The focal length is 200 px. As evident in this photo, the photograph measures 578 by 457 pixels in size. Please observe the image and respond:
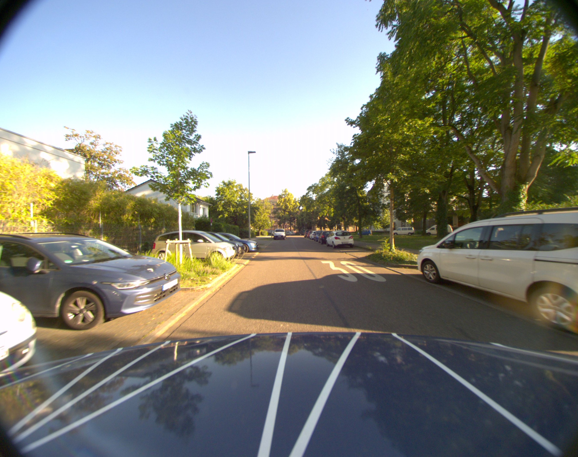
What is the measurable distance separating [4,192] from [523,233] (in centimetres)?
1318

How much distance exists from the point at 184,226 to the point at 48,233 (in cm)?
1018

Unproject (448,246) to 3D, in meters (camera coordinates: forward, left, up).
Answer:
(5.17, -4.04, -0.40)

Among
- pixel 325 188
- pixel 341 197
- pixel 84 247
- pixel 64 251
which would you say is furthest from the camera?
pixel 325 188

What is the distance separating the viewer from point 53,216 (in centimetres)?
778

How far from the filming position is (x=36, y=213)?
24.0ft

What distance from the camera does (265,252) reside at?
15821 mm

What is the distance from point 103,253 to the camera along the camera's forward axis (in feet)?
14.7

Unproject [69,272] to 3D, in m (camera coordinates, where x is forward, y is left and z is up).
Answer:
(3.49, 3.80, -0.72)

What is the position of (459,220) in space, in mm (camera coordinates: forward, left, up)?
(55445, -46125, 2885)

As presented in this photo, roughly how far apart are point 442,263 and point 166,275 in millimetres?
6683

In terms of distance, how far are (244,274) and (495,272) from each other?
7.03 m

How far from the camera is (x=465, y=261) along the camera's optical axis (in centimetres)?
455

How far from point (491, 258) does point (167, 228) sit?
56.6ft

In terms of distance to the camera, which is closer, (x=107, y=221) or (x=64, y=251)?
(x=64, y=251)

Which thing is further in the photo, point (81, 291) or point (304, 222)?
point (304, 222)

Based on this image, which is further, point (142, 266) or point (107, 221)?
point (107, 221)

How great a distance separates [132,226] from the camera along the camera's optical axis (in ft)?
37.9

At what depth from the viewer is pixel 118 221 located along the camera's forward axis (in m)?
10.8

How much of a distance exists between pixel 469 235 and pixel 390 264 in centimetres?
429

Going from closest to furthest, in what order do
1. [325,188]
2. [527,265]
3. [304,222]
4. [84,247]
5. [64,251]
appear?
[527,265] < [64,251] < [84,247] < [325,188] < [304,222]

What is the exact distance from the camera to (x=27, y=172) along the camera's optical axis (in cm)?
703

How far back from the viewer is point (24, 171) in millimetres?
6959
